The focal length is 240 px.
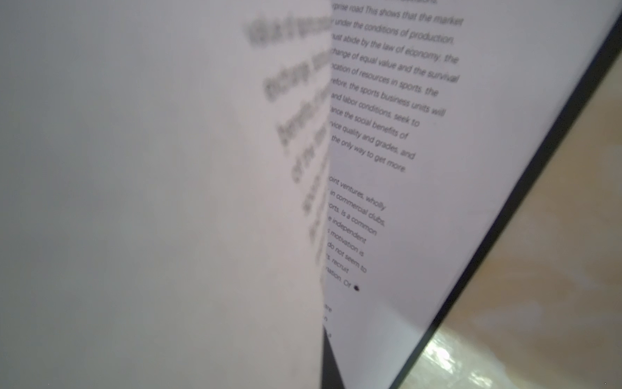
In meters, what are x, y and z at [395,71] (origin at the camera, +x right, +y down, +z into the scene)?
(0.039, -0.054, 0.111)

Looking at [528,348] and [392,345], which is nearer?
[528,348]

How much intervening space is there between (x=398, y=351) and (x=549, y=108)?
113 millimetres

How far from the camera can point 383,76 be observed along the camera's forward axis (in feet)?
0.37

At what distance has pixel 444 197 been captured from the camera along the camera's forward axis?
10.2 centimetres

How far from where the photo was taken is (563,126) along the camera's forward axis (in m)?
0.08

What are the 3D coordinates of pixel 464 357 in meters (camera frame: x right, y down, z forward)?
(0.067, 0.066, 0.102)

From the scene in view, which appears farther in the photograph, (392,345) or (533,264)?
(392,345)

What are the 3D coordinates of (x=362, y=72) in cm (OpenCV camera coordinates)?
(2.6, -5.7, 11.8)

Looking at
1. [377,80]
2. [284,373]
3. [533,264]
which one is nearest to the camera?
[284,373]

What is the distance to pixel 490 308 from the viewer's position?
0.10 meters

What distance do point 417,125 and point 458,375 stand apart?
106 mm

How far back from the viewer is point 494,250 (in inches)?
3.73

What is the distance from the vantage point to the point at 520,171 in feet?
0.29

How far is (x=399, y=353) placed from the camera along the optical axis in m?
0.12

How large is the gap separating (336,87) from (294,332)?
0.358 ft

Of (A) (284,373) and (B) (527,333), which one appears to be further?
(B) (527,333)

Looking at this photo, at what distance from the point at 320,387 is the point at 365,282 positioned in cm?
6.7

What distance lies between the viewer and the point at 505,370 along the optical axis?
9.5 centimetres

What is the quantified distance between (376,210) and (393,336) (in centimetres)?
6.0

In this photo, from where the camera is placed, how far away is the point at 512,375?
9.4 centimetres

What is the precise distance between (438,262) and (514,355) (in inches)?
1.63

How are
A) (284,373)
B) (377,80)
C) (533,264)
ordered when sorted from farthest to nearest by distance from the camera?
(377,80) → (533,264) → (284,373)
